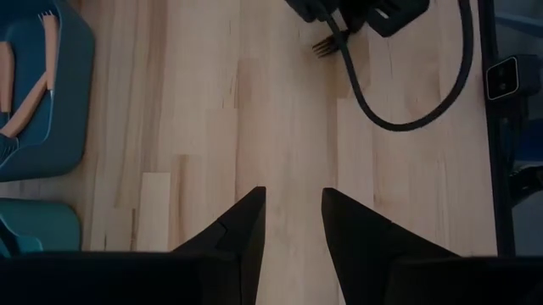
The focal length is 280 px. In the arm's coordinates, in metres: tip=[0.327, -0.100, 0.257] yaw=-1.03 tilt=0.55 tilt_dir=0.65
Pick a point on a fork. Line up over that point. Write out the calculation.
Fork: pixel (327, 47)
Where the gripper would land: (295, 209)
Offset right in the picture ≈ 0.049 m
Offset up in the picture ≈ 0.226 m
Picture right, in the arm's axes = (cos(yaw), sin(yaw)) = (cos(-1.03), sin(-1.03)) = (0.515, -0.857)
Picture up, in the arm's axes = (-sin(yaw), cos(yaw)) = (0.857, 0.515)
Move = offset right · picture right + offset up · picture up = 0.049 · (0.515, -0.857) + 0.226 · (0.857, 0.515) = (0.219, 0.074) m
Goal = tip + move = (0.327, -0.100) + (0.219, 0.074) = (0.546, -0.026) m
Distance to move = √(0.219² + 0.074²) = 0.231 m
Lined up before the move (within 0.02 m)? 0.231 ≥ 0.02, so no
